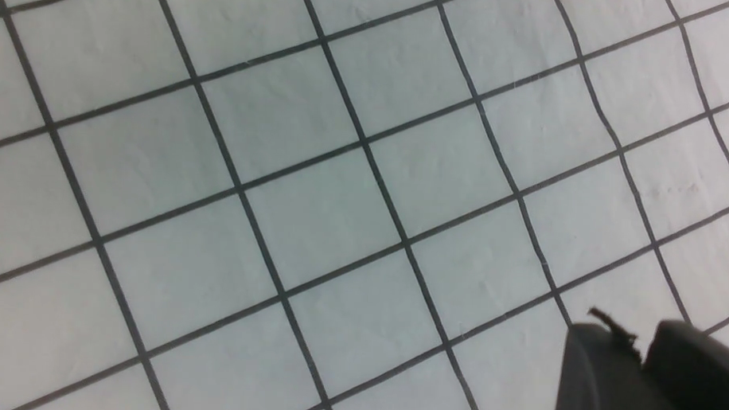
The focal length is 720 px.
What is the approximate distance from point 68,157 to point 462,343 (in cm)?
14.8

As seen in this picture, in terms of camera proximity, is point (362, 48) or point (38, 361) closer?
point (38, 361)

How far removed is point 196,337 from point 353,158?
0.08 metres

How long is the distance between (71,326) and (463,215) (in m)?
0.14

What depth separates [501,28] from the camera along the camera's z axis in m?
0.28

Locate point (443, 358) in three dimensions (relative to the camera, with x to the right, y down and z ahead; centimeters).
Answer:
(2.8, 5.5, 25.7)

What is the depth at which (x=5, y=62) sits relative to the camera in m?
0.23

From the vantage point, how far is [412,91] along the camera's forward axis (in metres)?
0.27

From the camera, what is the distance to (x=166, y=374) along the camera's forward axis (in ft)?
0.75

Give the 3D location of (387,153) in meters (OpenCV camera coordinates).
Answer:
(0.008, -0.019, 0.260)

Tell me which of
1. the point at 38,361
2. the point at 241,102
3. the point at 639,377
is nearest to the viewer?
the point at 639,377

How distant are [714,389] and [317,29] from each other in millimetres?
194

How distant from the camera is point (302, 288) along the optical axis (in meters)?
0.24

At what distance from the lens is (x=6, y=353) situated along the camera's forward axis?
0.22 m

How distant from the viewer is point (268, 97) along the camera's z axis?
9.83 inches

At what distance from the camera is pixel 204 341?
234 millimetres

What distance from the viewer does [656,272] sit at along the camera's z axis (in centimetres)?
28.5

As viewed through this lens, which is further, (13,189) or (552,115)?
(552,115)

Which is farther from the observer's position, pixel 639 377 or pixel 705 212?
pixel 705 212

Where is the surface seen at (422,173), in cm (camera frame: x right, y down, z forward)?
(2.1, -1.1, 26.2)

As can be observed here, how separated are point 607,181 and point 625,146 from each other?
1.7cm

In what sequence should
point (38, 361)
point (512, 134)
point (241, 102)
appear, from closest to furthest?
point (38, 361), point (241, 102), point (512, 134)

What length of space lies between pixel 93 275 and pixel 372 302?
93 millimetres
